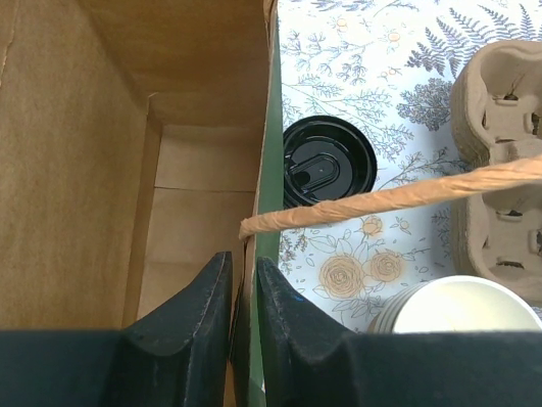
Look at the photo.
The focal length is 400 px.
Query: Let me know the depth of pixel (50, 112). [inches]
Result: ~8.2 inches.
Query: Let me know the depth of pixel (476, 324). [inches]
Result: ~9.3 inches.
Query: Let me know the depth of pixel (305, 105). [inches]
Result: ~16.3 inches.
